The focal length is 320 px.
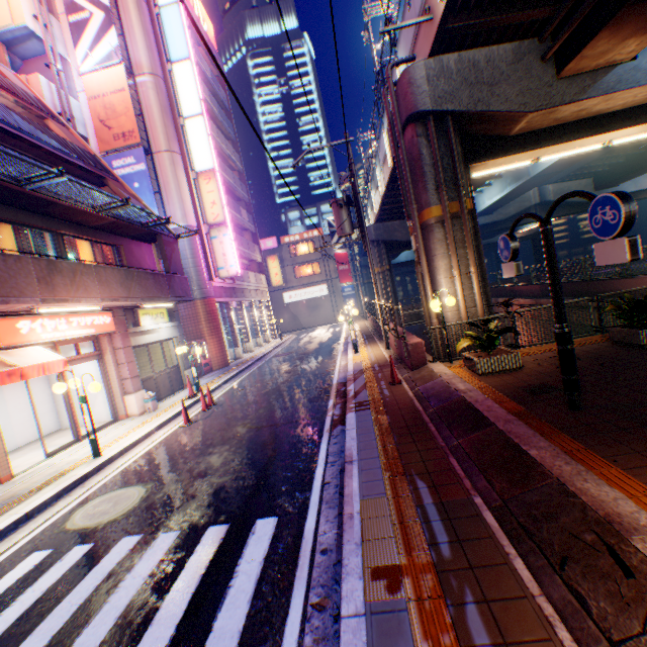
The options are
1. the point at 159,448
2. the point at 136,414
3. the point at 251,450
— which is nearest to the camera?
the point at 251,450

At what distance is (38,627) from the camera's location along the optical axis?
3719mm

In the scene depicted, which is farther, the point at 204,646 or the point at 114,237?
the point at 114,237

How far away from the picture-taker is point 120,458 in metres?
8.62

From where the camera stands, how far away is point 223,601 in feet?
11.7

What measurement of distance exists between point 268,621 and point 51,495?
20.4 feet

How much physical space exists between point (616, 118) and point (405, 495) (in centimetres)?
1395

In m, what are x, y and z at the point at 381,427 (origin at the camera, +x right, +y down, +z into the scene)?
(1.21, 2.16, 6.74)

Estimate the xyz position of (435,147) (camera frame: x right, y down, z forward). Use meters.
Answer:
(3.48, -5.50, 10.08)

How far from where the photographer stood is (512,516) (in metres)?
3.57

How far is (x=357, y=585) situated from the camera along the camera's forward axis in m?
3.17

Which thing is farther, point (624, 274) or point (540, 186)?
point (540, 186)

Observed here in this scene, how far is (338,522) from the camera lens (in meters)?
4.42

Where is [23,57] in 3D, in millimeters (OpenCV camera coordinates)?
(-17778, -15800, 19188)

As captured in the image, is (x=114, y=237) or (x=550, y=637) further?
(x=114, y=237)

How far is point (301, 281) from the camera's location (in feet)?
146

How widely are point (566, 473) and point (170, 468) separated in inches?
293

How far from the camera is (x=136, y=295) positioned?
1194 cm

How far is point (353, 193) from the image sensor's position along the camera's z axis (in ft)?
48.5

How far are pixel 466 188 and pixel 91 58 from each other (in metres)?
22.1

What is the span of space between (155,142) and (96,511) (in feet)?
66.8

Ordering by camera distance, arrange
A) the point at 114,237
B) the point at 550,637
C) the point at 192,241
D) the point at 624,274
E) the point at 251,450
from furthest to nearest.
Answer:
the point at 192,241 > the point at 624,274 > the point at 114,237 > the point at 251,450 > the point at 550,637

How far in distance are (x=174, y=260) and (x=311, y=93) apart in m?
71.1
